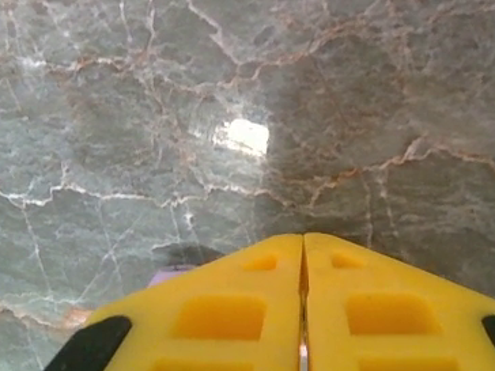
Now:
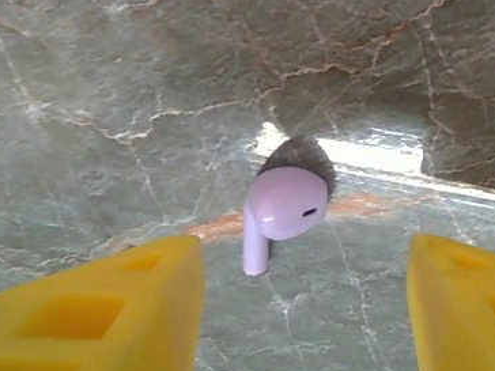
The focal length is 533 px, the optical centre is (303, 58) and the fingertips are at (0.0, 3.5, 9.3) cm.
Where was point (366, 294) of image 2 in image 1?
out of view
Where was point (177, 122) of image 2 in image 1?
[80, 201]
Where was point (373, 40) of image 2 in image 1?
[316, 178]
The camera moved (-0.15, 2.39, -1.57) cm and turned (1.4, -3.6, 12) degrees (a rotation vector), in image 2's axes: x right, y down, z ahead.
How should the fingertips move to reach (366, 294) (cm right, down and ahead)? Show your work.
Same point in image 1: out of view, so can't triangulate
Estimated depth ≈ 12.3 cm
Right of the camera = (x - centre x) * depth / focal length = (366 - 303) * 12.3 / 533 = 1.5 cm
Down from the camera = (y - centre y) * depth / focal length = (294 - 58) * 12.3 / 533 = 5.4 cm
Offset = (right, down, depth) - fingertips = (1.5, 5.4, 12.3) - (0.0, 3.5, 9.3) = (1.5, 1.9, 3.0) cm
If I closed now, would that point be between the fingertips? no
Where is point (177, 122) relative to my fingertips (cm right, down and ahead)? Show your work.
Same point in image 1: (80, 201)
Lens distortion: small
With the camera's turn undone = (80, 201) rotated by (-1.4, 3.6, -12) degrees = (152, 251)
Parallax in y = 251 - 122 = 129 px
Pixels from centre = 251 - 58 = 193 px
Depth = (focal length * move down - pixels from centre * move ahead) / parallax = (533 * 2.39 - 193 * (-1.57)) / 129 = (1273.87 - (-303.01)) / 129 = 1576.88 / 129 = 12.2 cm
Right of the camera = (x - centre x) * depth / focal length = (177 - 303) * 12.2 / 533 = -2.9 cm
Down from the camera = (y - centre y) * depth / focal length = (122 - 58) * 12.2 / 533 = 1.5 cm
Offset = (right, down, depth) - fingertips = (-2.9, 1.5, 12.2) - (0.0, 3.5, 9.3) = (-2.9, -2.0, 2.9) cm
If I closed now, would that point be between the fingertips? no
